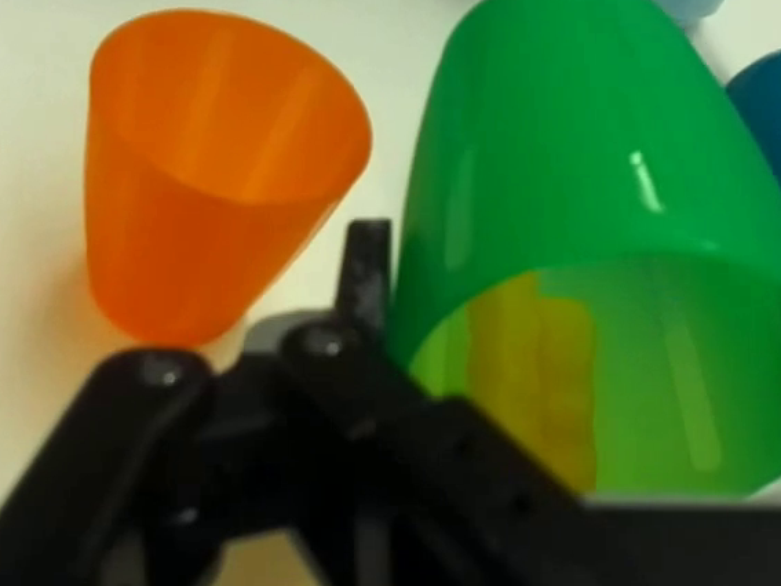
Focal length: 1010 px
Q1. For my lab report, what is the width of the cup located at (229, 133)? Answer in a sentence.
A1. The true width of the cup located at (229, 133) is 68 mm.

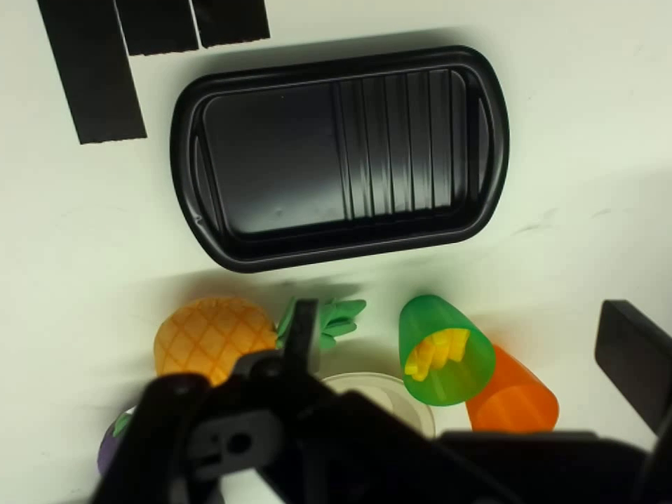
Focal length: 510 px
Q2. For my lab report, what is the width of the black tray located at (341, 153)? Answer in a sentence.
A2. The true width of the black tray located at (341, 153) is 150 mm.

